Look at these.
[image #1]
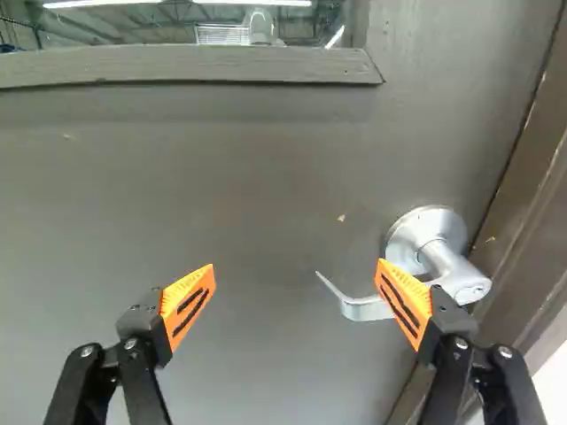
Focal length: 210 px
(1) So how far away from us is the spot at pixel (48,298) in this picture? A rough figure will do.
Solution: 22cm.
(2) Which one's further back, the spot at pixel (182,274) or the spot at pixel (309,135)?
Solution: The spot at pixel (182,274).
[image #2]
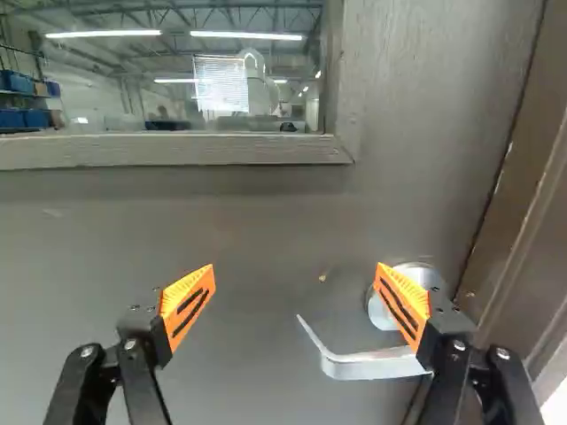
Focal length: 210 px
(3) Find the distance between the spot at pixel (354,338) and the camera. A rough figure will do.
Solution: 24cm.
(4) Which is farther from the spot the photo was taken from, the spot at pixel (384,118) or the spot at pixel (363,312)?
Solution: The spot at pixel (363,312).
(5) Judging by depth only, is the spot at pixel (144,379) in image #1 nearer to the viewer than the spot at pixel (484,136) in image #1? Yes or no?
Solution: Yes.
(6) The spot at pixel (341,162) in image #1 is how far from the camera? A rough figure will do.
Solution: 18cm.
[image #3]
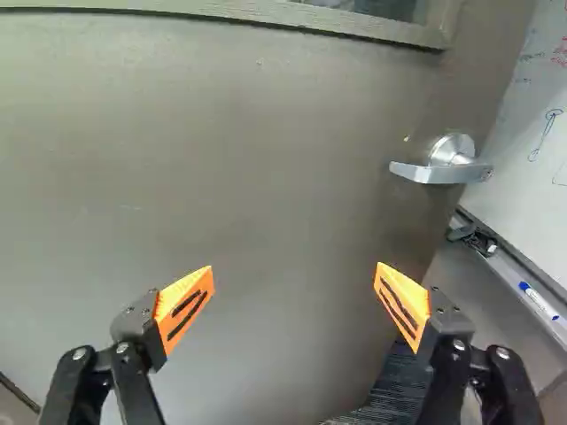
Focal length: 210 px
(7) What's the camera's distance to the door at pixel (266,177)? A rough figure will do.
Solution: 30cm.
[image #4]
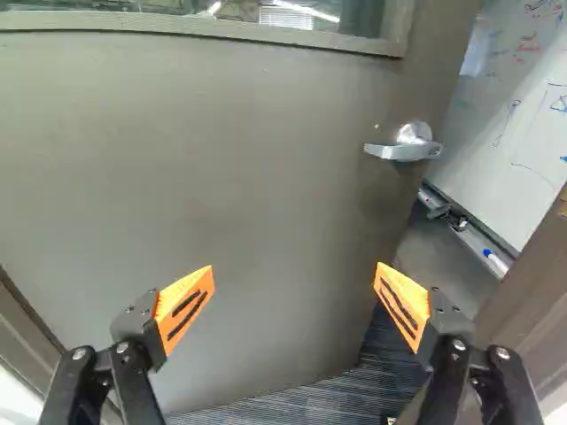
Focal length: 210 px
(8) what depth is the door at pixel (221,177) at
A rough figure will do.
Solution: 39cm.
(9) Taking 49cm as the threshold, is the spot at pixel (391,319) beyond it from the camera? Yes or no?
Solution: Yes.
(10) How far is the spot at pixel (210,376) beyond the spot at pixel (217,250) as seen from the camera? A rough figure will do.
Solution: 25cm.
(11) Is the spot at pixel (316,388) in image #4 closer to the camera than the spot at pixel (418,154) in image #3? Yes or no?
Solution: No.
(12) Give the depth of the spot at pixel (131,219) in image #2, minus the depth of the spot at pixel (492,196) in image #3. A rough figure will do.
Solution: -57cm.
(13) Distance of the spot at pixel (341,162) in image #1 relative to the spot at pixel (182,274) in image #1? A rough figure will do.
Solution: 19cm.
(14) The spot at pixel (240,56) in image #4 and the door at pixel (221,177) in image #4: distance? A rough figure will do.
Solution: 19cm.
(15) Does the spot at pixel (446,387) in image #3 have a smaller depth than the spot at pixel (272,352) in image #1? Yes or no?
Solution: Yes.
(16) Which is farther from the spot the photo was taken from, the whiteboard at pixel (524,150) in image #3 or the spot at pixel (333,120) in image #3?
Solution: The whiteboard at pixel (524,150) in image #3.
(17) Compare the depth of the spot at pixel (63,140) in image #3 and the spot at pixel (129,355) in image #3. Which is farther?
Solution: The spot at pixel (63,140) in image #3.
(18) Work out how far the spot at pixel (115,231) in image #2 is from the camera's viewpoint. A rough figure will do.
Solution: 17cm.
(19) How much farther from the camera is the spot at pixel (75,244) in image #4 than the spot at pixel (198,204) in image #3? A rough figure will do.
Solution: 10cm.
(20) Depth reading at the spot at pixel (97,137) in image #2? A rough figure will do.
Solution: 14cm.
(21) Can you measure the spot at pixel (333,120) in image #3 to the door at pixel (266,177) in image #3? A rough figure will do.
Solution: 12cm.
